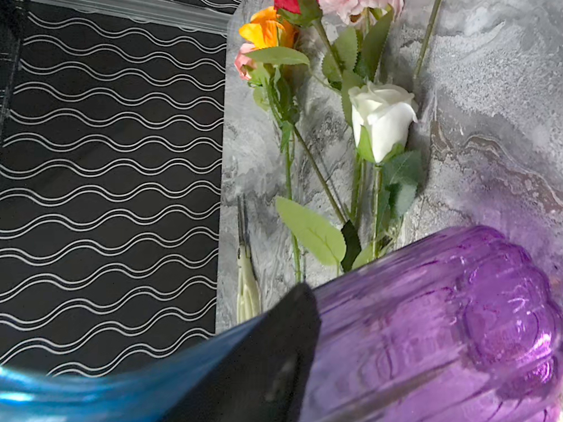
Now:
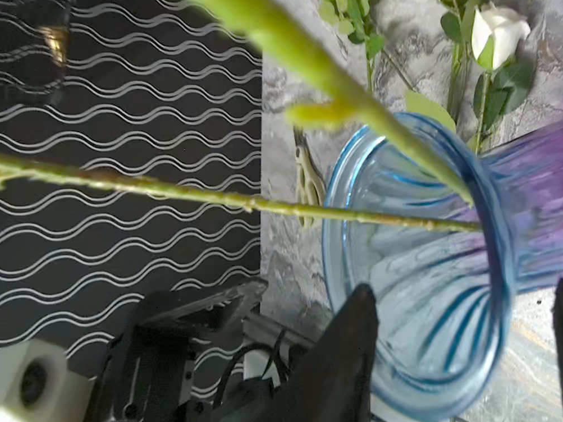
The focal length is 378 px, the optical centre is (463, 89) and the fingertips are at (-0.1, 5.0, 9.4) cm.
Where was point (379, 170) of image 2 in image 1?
out of view
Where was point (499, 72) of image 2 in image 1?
[384, 166]
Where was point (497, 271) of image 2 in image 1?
out of view
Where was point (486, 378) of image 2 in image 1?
out of view
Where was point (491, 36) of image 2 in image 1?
[365, 125]
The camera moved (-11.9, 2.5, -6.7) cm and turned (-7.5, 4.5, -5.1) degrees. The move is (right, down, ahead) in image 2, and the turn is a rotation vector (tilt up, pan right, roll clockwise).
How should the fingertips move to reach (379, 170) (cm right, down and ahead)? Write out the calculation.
In image 1: out of view, so can't triangulate
Depth by eye ~ 16.9 cm
Right of the camera ~ -3.8 cm
Down from the camera ~ 3.4 cm
From the fingertips = (right, down, depth) - fingertips = (-3.8, 3.4, 16.9) - (-0.1, 5.0, 9.4) = (-3.7, -1.6, 7.5) cm
Is that point where the fingertips would close? no
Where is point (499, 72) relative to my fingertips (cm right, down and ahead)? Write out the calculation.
In image 1: (384, 166)
Lens distortion: small
Corrected for the turn = (384, 166) rotated by (7.5, -4.5, 5.1) degrees = (350, 108)
Disparity in x = 350 - 499 = -149 px
Pixels from centre = 350 - 463 = -113 px
Depth = (focal length * move right - pixels from centre * move ahead) / disparity = (378 * (-11.9) - (-113) * (-6.7)) / (-149) = (-4498.2 - 757.1) / (-149) = -5255.3 / (-149) = 35.3 cm
Right of the camera ~ 3.4 cm
Down from the camera ~ -1.4 cm
From the fingertips = (right, down, depth) - fingertips = (3.4, -1.4, 35.3) - (-0.1, 5.0, 9.4) = (3.5, -6.4, 25.9) cm
Is that point where the fingertips would close? no
